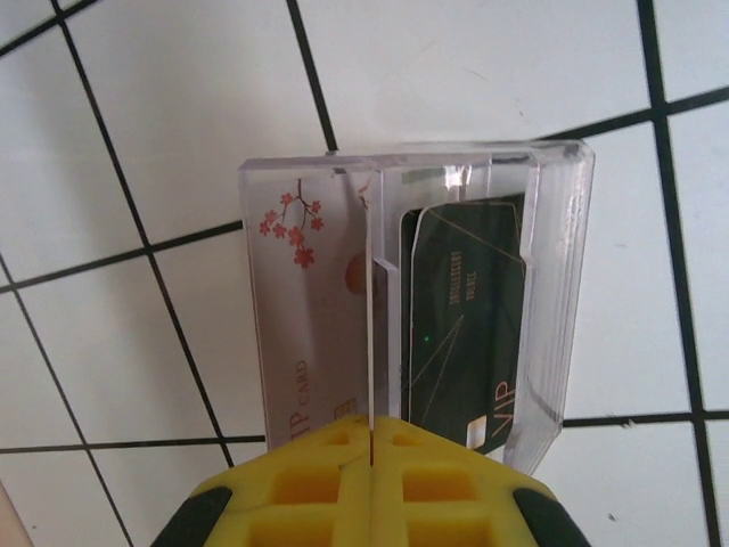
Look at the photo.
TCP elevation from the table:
81 mm.
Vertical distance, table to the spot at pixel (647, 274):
0 mm.
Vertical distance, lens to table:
156 mm.
